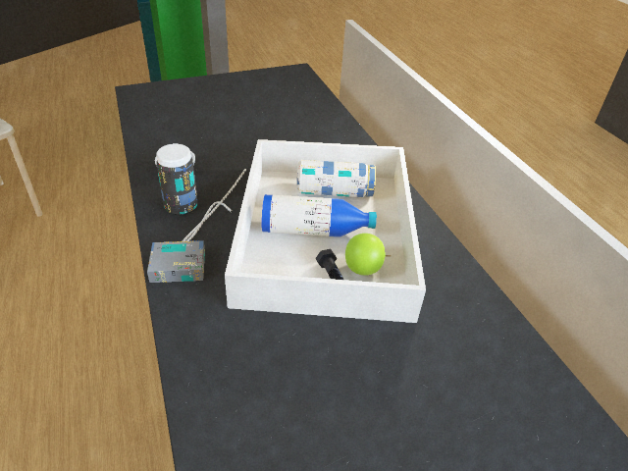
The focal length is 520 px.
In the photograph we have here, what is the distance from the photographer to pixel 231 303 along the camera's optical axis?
820 millimetres

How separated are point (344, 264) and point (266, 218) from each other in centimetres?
16.1

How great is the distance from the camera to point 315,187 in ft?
3.363

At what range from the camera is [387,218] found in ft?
3.338

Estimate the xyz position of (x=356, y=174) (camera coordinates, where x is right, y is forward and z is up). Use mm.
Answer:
(82, 1017, 119)

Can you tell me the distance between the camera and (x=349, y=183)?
3.341ft

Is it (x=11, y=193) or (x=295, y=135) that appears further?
(x=11, y=193)

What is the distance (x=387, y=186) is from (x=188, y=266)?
46.0cm

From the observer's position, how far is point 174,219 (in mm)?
989

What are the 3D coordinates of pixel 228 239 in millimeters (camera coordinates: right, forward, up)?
(-159, 952, -8)

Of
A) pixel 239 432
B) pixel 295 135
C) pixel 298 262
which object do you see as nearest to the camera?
pixel 239 432

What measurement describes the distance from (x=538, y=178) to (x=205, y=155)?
681 millimetres

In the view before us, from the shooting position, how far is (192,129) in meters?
1.250

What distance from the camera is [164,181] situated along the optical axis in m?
0.945

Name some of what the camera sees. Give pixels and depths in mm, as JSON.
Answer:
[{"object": "jar", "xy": [336, 179], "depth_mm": 1017}, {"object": "bolt", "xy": [329, 264], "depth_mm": 877}]

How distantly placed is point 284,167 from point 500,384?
604 mm

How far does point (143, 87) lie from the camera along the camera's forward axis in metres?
1.409

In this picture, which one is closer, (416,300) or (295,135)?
(416,300)
